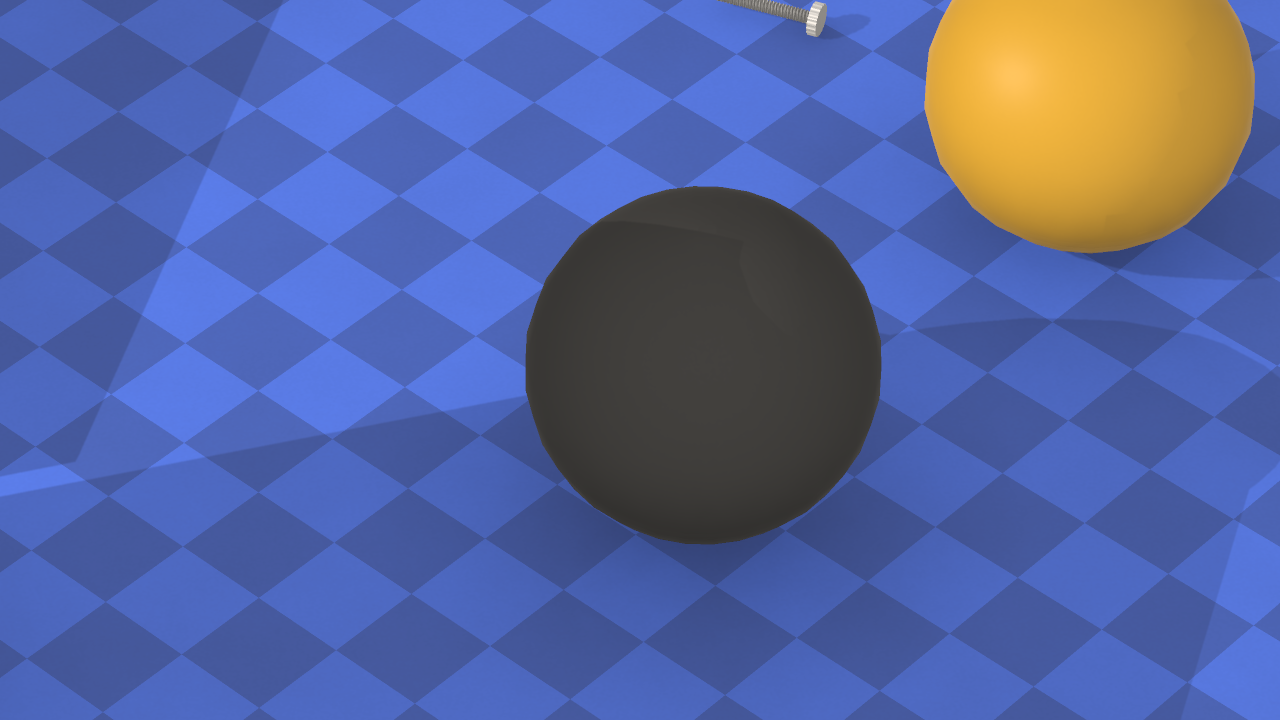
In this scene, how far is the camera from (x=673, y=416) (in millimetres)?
1005

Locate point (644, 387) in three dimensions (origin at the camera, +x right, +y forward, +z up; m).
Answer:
(0.001, 1.005, -0.005)

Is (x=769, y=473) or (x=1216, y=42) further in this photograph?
(x=1216, y=42)

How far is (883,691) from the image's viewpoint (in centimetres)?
102.2

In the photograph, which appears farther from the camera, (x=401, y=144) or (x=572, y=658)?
(x=401, y=144)

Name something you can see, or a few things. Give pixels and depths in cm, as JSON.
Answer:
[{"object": "bolt", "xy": [790, 12], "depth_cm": 116.1}]

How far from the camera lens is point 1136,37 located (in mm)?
1073

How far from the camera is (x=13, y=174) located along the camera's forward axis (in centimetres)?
112.5

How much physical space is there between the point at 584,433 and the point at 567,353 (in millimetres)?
15

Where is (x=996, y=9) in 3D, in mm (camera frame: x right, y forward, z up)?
(69, 1082, 68)

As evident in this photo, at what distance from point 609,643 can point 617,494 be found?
0.030 m

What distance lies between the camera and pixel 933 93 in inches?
43.07

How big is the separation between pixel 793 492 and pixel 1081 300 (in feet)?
0.354

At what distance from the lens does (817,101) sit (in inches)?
45.13

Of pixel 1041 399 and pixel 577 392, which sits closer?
pixel 577 392

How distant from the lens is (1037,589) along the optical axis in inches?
41.01

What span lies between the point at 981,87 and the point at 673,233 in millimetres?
94

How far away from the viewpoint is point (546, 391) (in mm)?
1021
